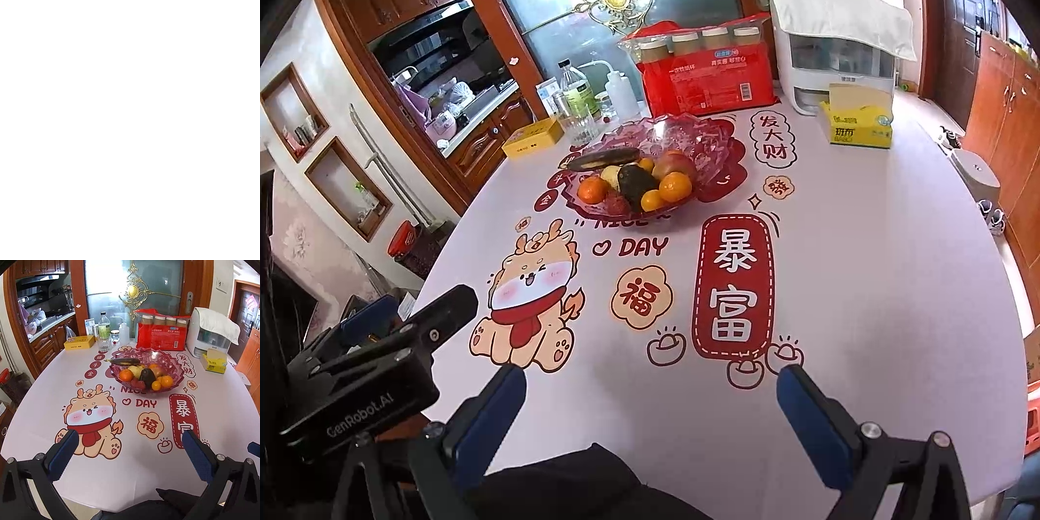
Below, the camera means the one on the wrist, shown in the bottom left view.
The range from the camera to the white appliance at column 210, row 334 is 51.4 cm.
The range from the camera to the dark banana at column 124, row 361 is 43.0 cm.
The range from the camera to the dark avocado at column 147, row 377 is 38.9 cm.
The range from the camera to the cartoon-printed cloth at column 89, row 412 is 38.6 cm.
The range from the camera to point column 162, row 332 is 58.7 cm.
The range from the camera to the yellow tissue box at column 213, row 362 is 52.4 cm.
